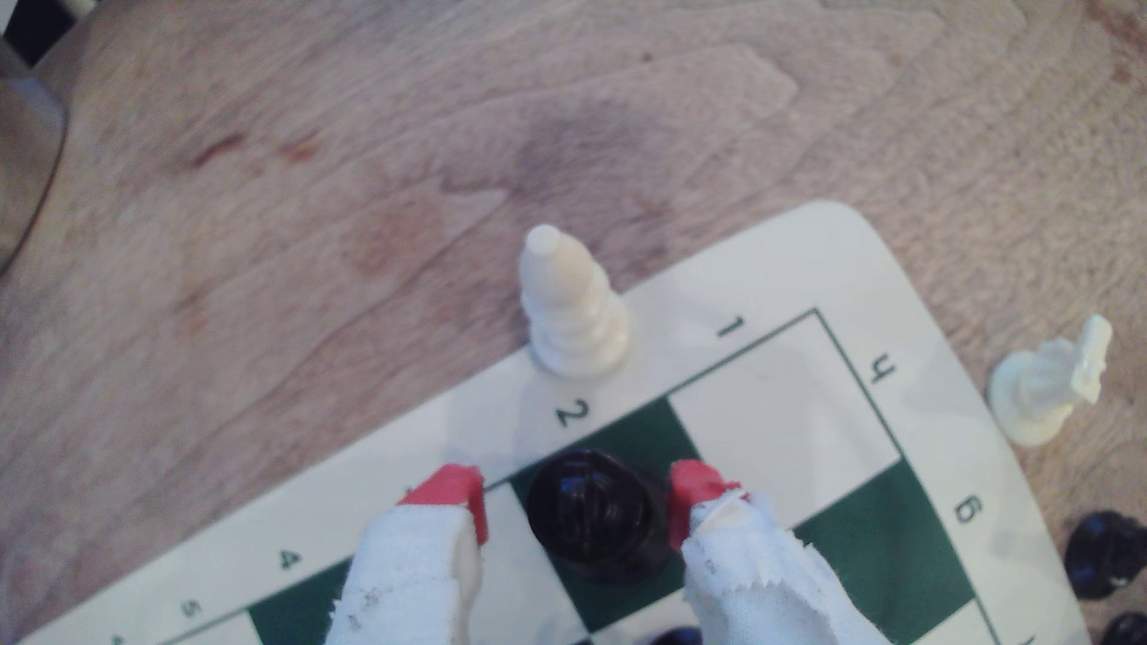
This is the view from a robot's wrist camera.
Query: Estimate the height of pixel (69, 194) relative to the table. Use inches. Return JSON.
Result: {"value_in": 0.0}
